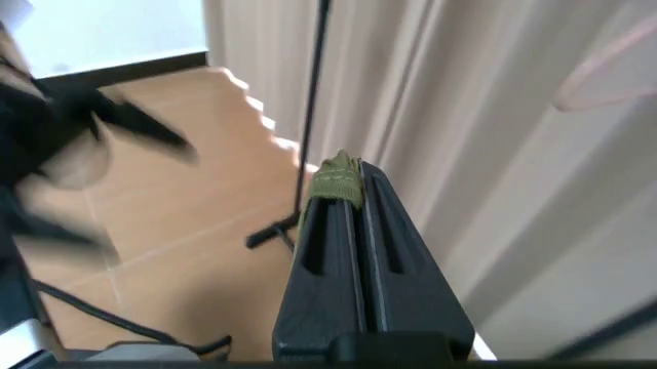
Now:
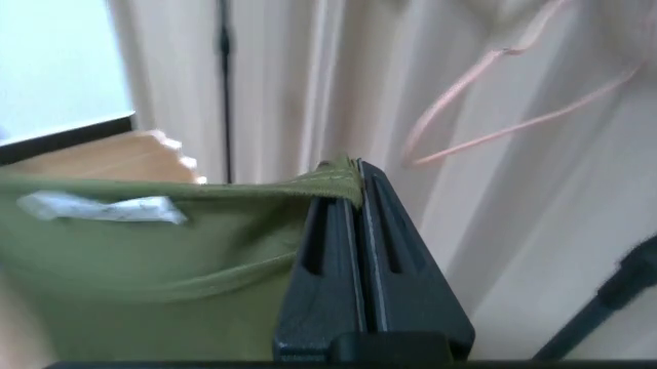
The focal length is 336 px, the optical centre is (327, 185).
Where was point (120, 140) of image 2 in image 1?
[194, 74]
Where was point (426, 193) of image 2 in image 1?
[507, 161]
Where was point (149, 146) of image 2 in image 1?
[219, 82]
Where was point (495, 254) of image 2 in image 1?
[567, 232]
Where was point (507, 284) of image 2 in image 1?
[573, 263]
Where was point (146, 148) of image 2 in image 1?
[216, 84]
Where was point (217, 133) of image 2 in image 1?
[292, 77]
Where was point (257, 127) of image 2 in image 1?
[336, 75]
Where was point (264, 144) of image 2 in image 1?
[341, 92]
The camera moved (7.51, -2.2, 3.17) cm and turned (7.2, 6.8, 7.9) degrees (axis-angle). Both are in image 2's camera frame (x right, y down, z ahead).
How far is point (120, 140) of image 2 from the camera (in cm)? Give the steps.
Same point in image 1: (194, 74)
Lens distortion: small
Without the rotation = (194, 74) rotated by (-7.2, -6.8, -7.9) degrees = (139, 136)
Shift in x = 139 - 120 = 19 px
Pixels from centre = 139 - 327 = -188 px
Depth = (focal length * move right - pixels from centre * move ahead) / shift = (336 * 7.51 - (-188) * 3.17) / 19 = (2523.36 - (-595.96)) / 19 = 3119.32 / 19 = 164.2 cm
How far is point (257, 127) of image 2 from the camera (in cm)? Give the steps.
Same point in image 1: (336, 75)
Lens distortion: small
Without the rotation = (336, 75) rotated by (-7.2, -6.8, -7.9) degrees = (284, 122)
Shift in x = 284 - 257 = 27 px
Pixels from centre = 284 - 327 = -43 px
Depth = (focal length * move right - pixels from centre * move ahead) / shift = (336 * 7.51 - (-43) * 3.17) / 27 = (2523.36 - (-136.31)) / 27 = 2659.67 / 27 = 98.5 cm
